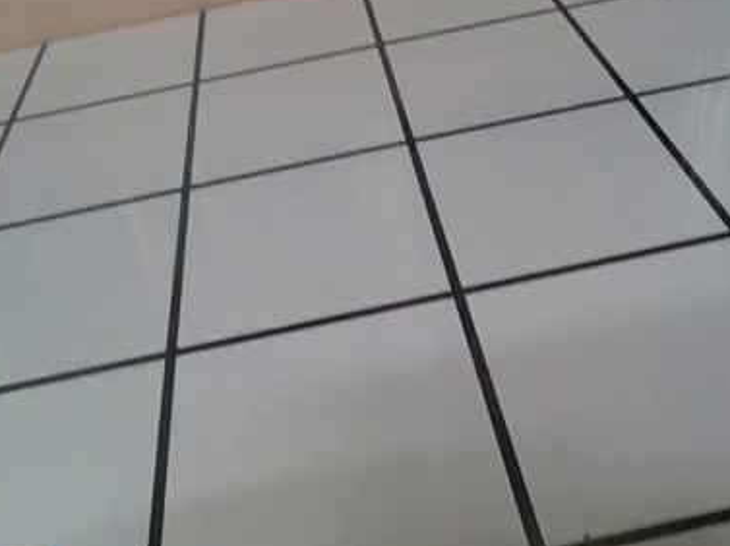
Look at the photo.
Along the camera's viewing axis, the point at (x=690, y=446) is 20 centimeters out.
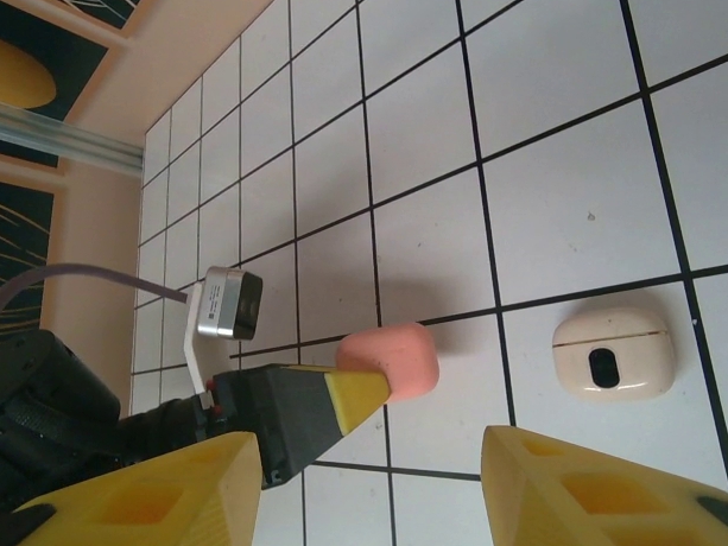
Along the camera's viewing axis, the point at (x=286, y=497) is 41 centimeters out.
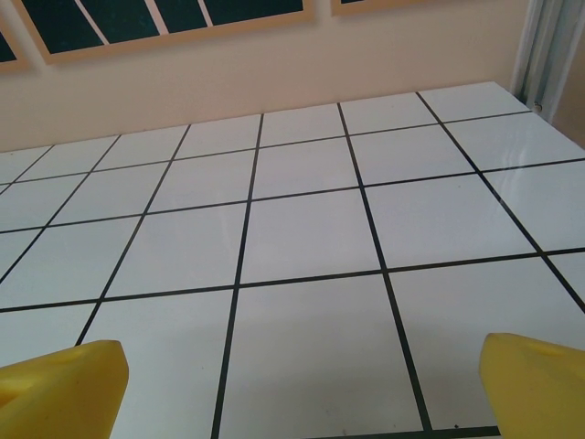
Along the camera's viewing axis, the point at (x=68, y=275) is 28 centimeters out.
